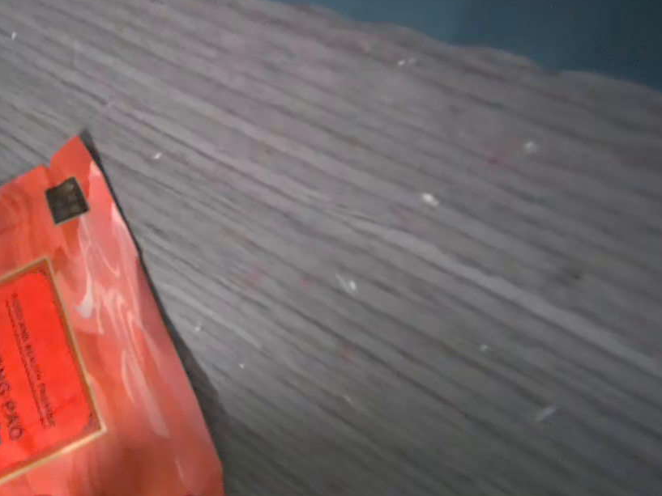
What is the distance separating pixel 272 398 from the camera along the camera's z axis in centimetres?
10.6

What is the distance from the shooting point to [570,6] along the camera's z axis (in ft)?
0.27

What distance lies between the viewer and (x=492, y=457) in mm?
104

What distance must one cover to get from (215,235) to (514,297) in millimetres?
51

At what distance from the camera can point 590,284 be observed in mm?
105

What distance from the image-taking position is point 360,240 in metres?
0.11

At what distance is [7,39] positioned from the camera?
0.371ft

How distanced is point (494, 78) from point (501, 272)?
1.22 inches

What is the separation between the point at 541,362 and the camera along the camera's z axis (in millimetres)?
105

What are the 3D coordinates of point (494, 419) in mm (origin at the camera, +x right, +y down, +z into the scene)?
(24, 25, 105)

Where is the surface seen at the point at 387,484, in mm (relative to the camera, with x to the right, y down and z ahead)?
(8, 37, 105)

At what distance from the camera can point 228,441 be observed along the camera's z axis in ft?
0.35

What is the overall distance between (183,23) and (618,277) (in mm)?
86

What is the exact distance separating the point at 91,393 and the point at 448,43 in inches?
3.41

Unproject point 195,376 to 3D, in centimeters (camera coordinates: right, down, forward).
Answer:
(-2.7, 2.4, 10.7)

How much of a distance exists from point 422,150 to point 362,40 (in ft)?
0.07

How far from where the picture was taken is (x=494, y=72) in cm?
10.8

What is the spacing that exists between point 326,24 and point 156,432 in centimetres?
7.9
